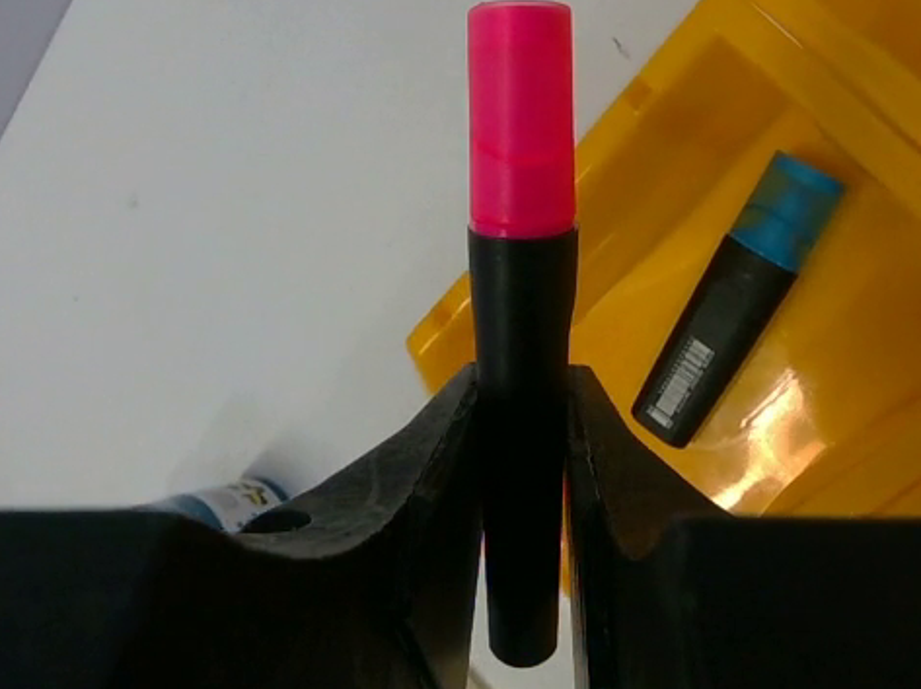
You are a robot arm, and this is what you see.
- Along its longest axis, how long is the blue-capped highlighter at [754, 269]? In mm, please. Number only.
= 102
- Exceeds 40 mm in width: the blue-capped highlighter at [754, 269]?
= No.
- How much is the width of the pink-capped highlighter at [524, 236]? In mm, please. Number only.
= 14
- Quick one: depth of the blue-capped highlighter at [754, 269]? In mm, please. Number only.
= 245
